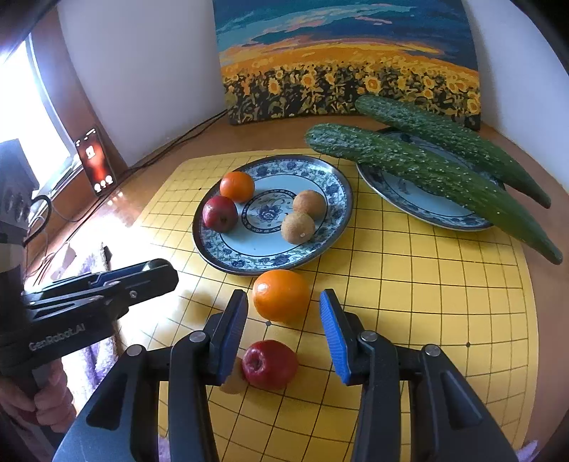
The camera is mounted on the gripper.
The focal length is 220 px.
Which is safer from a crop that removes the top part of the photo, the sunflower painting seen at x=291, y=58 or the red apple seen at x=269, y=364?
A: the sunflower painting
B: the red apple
B: the red apple

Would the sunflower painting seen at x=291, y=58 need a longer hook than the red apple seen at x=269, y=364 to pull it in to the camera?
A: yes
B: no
A: yes

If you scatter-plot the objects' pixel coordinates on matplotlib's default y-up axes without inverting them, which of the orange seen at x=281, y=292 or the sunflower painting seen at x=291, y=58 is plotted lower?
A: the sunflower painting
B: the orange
A: the sunflower painting

